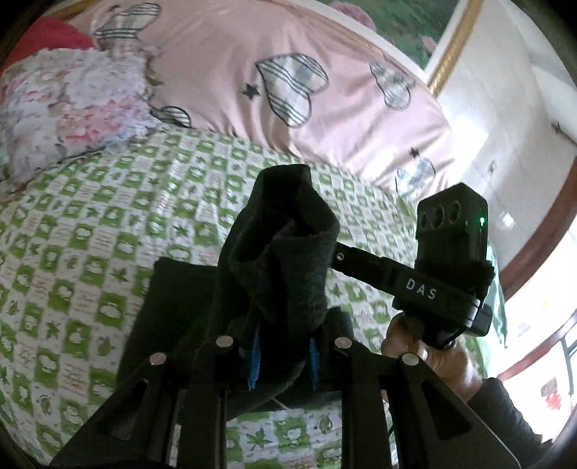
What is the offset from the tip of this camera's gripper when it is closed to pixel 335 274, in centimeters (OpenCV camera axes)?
(9.2, 2.2, 25.6)

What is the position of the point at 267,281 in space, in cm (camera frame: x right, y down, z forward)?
(-0.7, 1.5, 8.7)

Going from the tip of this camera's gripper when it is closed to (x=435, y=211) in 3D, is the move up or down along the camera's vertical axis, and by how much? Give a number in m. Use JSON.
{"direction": "up", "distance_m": 0.063}

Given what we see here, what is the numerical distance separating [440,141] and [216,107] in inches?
32.18

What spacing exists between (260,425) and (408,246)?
0.566m

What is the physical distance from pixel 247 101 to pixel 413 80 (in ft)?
1.987

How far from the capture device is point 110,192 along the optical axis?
296mm

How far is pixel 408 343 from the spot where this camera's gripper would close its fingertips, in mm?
113

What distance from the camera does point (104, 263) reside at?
226 mm

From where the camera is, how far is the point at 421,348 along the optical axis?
135mm

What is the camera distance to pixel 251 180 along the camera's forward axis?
18.23 inches

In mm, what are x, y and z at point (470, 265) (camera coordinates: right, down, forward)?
(133, 17, 117)

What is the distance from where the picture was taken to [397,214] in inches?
25.68

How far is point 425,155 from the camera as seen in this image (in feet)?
2.230

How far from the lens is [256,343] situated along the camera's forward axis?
8.0 cm

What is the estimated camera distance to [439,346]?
0.446 feet

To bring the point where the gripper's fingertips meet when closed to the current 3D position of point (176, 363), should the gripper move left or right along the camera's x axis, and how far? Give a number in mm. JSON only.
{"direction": "left", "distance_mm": 42}

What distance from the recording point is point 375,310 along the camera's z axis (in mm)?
357

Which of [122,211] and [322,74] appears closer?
[122,211]

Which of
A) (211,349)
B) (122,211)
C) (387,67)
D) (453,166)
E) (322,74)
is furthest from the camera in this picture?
(453,166)

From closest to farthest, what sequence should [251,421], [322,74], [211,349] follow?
1. [211,349]
2. [251,421]
3. [322,74]

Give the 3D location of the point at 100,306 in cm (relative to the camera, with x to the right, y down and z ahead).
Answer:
(-22.0, 7.7, 19.0)

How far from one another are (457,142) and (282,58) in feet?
2.911

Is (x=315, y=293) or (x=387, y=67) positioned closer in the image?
(x=315, y=293)

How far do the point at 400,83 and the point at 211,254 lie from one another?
770 mm

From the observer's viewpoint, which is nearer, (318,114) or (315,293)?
(315,293)

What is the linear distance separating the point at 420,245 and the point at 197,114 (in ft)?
1.811
